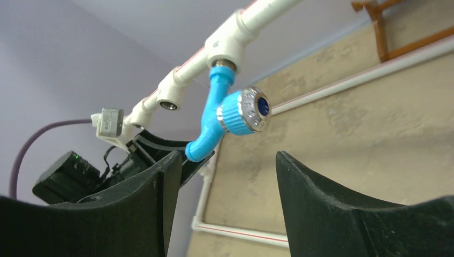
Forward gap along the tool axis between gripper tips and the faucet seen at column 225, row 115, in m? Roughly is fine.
0.04 m.
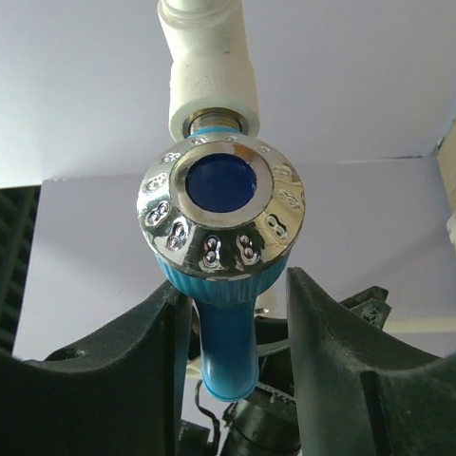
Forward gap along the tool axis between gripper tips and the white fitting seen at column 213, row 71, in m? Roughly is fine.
0.07 m.
